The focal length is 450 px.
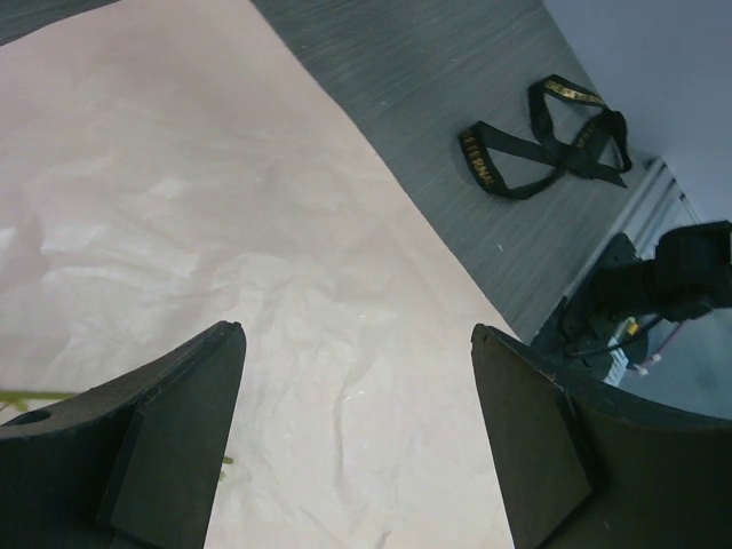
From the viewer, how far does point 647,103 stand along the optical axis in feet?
2.182

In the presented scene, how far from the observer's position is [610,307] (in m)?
0.523

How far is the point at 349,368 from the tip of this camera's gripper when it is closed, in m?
0.223

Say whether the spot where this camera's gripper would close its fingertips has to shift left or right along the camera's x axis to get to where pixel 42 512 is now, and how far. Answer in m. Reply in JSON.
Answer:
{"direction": "left", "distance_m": 0.039}

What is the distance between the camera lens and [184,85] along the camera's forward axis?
0.347 metres

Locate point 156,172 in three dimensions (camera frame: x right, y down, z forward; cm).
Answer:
(-15.3, -7.6, 32.3)

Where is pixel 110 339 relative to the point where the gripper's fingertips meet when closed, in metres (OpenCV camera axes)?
(-0.162, 0.022, 0.137)

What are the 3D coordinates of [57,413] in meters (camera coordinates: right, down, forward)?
(-0.051, 0.023, 0.073)

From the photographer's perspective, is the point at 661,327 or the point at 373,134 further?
the point at 661,327

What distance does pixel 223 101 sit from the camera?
36.0 centimetres

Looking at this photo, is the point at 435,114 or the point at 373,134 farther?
the point at 435,114

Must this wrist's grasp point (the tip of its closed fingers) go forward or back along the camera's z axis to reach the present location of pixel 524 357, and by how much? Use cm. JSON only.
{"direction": "back", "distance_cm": 4.2}

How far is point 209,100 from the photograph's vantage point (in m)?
0.355

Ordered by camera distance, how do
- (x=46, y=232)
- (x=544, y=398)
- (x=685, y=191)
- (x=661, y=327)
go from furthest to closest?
(x=685, y=191), (x=661, y=327), (x=46, y=232), (x=544, y=398)

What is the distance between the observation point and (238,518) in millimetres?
300

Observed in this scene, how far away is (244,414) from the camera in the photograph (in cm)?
31.7

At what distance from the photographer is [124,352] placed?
288 mm

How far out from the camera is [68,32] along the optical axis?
1.028 ft

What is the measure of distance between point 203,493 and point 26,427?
0.057 meters

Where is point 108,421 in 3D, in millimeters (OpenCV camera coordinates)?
(-41, 23, 70)

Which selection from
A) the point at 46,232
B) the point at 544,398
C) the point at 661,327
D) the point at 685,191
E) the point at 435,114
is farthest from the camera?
the point at 685,191

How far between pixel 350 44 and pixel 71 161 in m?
0.277

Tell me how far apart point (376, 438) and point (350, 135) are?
0.268 m

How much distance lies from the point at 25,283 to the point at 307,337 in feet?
0.610

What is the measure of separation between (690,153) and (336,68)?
0.581 meters

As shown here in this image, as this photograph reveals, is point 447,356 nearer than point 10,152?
No

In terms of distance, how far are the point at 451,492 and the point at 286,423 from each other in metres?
0.161
